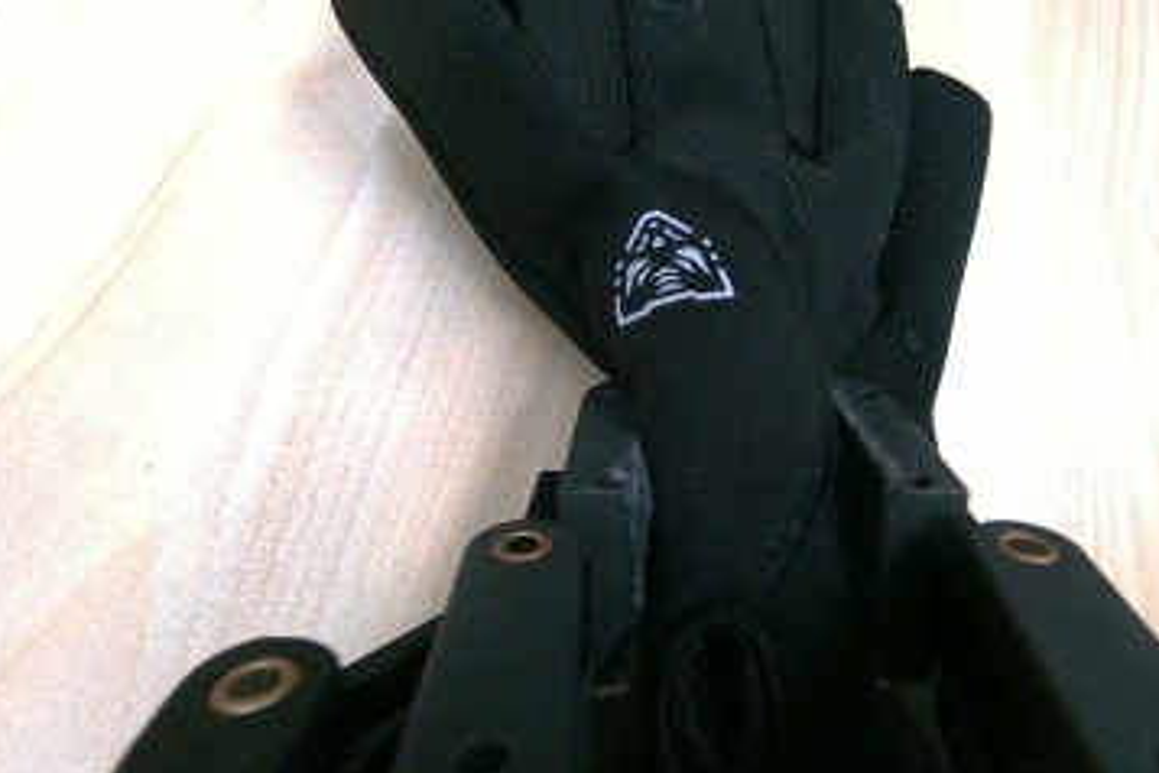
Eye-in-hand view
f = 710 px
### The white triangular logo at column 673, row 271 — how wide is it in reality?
1.3 cm

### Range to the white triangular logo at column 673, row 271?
9.0 cm

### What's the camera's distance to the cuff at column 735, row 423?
8.4 cm

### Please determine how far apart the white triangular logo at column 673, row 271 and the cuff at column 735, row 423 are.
2.1 cm

